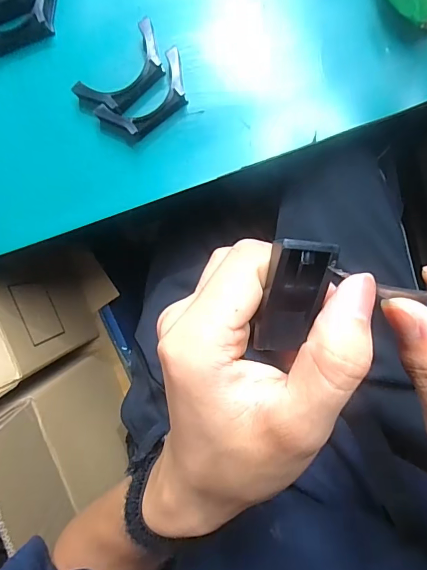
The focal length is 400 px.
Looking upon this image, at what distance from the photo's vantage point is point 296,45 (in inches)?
14.71

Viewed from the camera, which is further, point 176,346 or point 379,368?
point 379,368

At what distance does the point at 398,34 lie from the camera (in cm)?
36.5

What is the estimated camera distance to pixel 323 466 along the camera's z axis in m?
0.38

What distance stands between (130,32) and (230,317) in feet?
1.18

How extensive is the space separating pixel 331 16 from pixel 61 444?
56.6 centimetres

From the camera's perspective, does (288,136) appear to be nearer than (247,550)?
No

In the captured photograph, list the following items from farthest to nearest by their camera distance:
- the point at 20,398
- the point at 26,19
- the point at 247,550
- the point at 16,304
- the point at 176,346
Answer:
the point at 16,304 > the point at 20,398 > the point at 26,19 > the point at 247,550 > the point at 176,346

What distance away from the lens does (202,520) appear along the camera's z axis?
0.18 metres

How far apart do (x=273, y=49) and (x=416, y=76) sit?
0.13m

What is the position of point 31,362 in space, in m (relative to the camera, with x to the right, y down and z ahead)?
(-0.233, 0.098, 0.510)

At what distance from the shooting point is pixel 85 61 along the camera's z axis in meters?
0.38

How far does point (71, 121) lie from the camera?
1.273 feet

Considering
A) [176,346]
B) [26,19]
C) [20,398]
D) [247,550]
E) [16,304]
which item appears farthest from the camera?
[16,304]

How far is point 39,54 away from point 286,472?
42.1 cm

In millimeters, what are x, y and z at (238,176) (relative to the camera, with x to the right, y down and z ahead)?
(32, -140, 518)

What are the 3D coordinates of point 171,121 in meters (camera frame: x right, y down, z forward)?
(-0.041, -0.157, 0.383)

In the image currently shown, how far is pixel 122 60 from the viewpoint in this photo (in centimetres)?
38.0

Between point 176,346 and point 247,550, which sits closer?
point 176,346

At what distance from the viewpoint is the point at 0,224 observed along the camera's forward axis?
395 millimetres

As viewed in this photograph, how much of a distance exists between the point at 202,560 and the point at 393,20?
0.47 metres

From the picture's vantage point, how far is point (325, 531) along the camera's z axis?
307 mm

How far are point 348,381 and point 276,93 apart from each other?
0.33 metres
